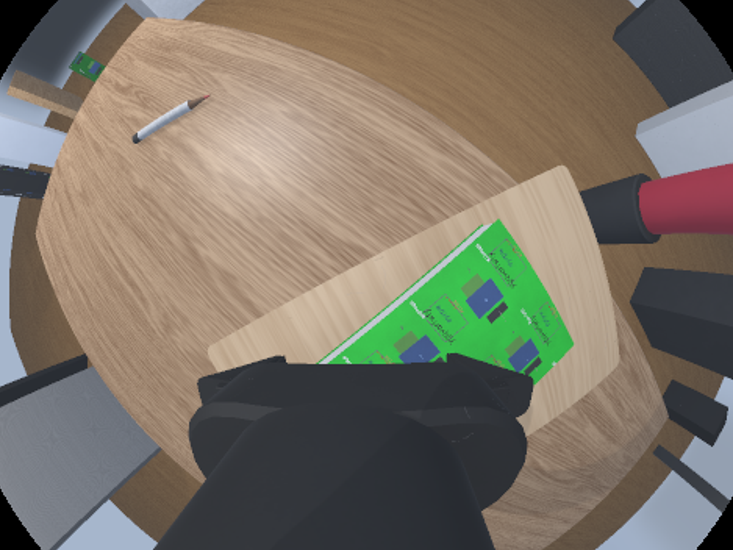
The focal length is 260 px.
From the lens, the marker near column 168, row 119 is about 212 millimeters away.
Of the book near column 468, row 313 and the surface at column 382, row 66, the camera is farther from the surface at column 382, row 66.
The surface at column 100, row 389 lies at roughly 784 millimeters from the camera.
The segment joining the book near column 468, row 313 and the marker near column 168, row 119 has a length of 382 millimeters.
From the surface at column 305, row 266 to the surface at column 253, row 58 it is 258 millimeters.
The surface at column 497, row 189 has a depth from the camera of 212 millimeters.
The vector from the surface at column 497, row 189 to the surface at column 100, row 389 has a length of 1787 millimeters.
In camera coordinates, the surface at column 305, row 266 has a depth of 224 millimeters.
